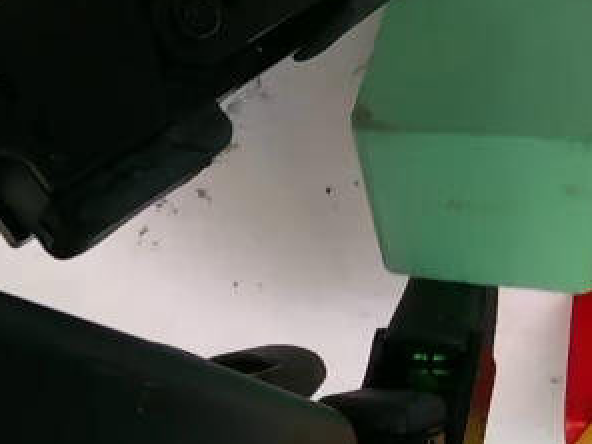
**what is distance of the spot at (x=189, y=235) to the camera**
0.300m

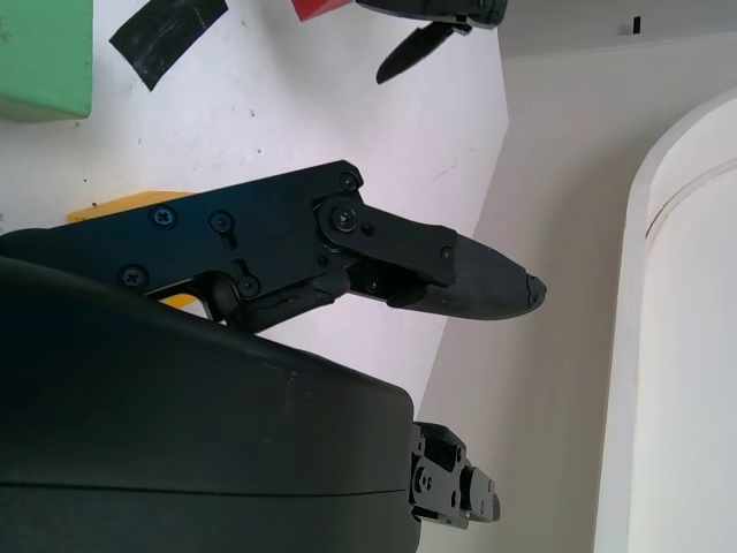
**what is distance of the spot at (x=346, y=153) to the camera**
0.410m

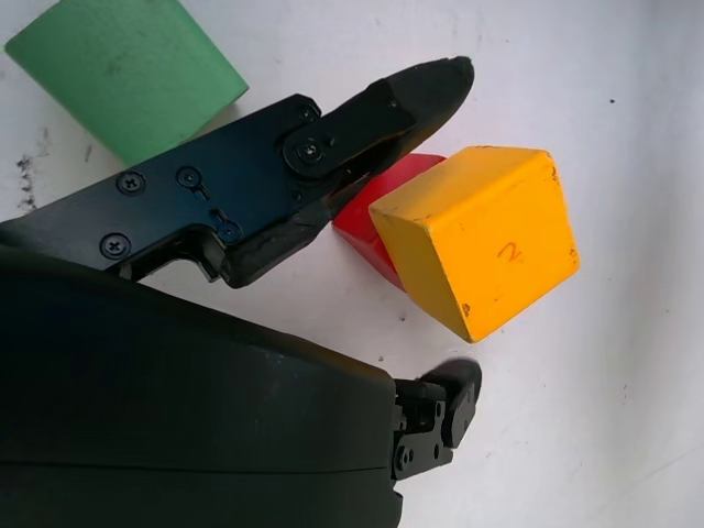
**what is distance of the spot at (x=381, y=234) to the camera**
0.163m

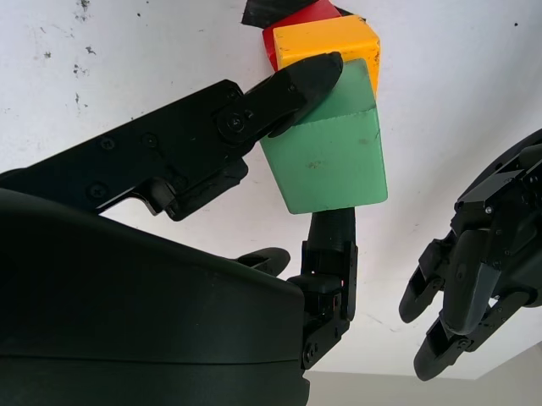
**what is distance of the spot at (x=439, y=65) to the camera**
0.266m

